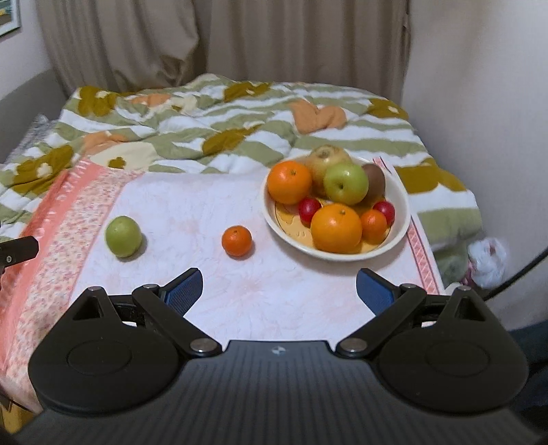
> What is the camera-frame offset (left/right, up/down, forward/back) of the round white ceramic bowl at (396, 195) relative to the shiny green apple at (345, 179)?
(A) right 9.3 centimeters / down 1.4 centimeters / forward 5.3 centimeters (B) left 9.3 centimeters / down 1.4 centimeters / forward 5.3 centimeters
(A)
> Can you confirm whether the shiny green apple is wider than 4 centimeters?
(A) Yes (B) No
(A)
